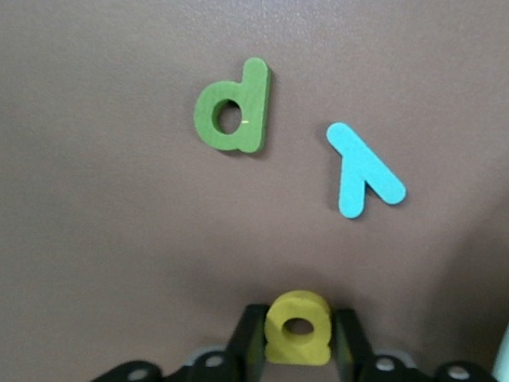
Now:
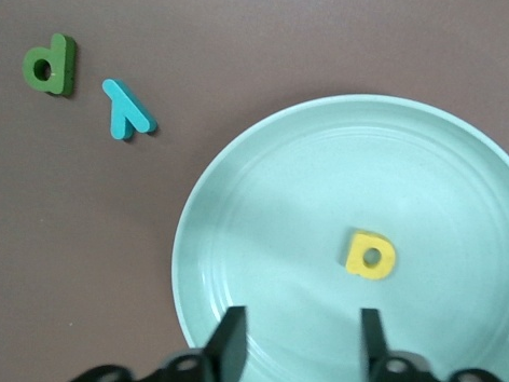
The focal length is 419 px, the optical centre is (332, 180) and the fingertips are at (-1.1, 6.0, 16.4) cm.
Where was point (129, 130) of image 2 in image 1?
[364, 202]
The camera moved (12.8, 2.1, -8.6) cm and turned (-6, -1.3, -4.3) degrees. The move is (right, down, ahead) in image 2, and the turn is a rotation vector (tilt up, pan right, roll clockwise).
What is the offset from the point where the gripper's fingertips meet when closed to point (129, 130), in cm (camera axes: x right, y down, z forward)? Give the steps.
Same point in image 1: (364, 202)
Lens distortion: small
Corrected for the turn = (364, 202) rotated by (6, 1.3, 4.3) degrees = (373, 161)
Parallax in x = 373 − 129 = 244 px
Pixels from centre = 373 − 332 = 41 px
Depth = (focal length × move right − pixels from centre × move ahead) / parallax = (419 × 12.8 − 41 × (-8.6)) / 244 = (5363.2 − (-352.6)) / 244 = 5715.8 / 244 = 23.4 cm
Right of the camera = (x − centre x) × depth / focal length = (129 − 332) × 23.4 / 419 = -11.3 cm
Down from the camera = (y − centre y) × depth / focal length = (130 − 180) × 23.4 / 419 = -2.8 cm
From the fingertips = (right, down, depth) − fingertips = (-11.3, -2.8, 23.4) − (-1.1, 6.0, 16.4) = (-10.2, -8.8, 7.0) cm
Between the fingers? no
